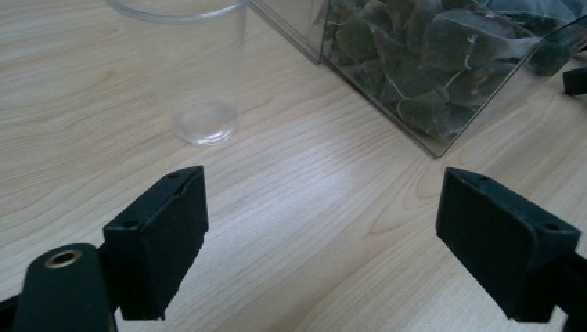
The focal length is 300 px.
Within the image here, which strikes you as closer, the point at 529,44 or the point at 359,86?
the point at 529,44

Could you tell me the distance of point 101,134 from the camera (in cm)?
20.1

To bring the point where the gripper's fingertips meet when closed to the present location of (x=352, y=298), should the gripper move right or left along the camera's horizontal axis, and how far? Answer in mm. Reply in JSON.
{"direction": "right", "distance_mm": 21}

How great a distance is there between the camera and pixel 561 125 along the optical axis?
0.256 metres

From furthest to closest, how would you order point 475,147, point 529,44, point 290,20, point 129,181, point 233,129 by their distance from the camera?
point 290,20 → point 475,147 → point 233,129 → point 129,181 → point 529,44

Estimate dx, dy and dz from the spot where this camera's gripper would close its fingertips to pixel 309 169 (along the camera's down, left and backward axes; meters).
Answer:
(-0.005, -0.001, -0.088)

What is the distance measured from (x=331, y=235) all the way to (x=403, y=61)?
129 millimetres

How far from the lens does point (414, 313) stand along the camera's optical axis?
0.153m

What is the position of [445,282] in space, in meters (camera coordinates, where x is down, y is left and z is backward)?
(0.064, -0.083, -0.164)

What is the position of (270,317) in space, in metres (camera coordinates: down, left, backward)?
(0.073, 0.011, -0.145)

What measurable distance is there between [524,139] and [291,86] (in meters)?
0.194

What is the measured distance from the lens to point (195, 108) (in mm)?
174

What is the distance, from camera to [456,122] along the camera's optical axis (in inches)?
7.73

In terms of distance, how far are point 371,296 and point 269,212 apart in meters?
0.072

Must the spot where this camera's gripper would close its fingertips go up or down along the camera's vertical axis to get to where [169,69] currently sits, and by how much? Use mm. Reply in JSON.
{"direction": "up", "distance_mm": 56}

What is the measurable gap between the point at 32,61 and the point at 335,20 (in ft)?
0.801

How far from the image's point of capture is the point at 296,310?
148 millimetres

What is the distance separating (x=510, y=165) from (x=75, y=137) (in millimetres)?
307

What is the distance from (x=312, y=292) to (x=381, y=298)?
0.119ft

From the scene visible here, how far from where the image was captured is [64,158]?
18.7 centimetres

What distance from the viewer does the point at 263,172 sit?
0.196 metres

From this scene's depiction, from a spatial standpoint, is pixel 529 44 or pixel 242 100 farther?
pixel 242 100

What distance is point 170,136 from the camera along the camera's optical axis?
20.6cm

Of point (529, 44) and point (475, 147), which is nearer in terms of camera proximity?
point (529, 44)

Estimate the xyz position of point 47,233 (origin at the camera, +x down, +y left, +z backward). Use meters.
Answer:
(0.036, 0.131, -0.159)

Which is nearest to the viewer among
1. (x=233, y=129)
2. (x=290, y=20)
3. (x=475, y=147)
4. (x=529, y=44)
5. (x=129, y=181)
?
(x=529, y=44)

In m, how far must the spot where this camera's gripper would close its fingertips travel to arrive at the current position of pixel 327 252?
0.069
